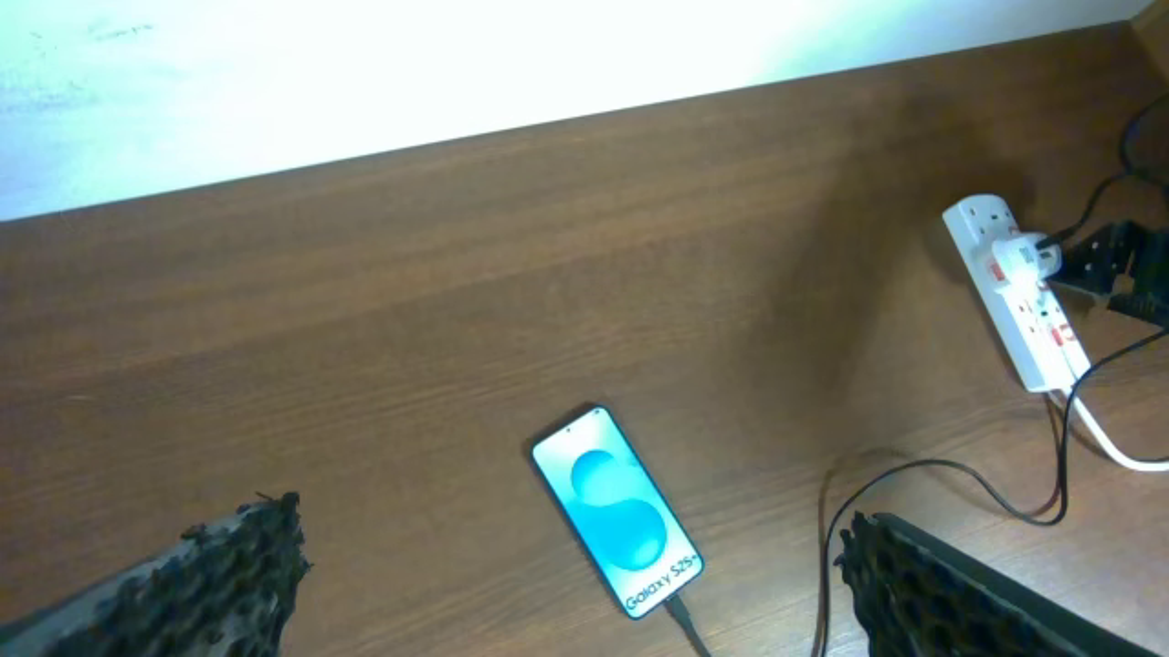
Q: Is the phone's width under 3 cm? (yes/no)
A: No
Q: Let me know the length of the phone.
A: Roughly 15.7 cm
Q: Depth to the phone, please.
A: Roughly 47.7 cm
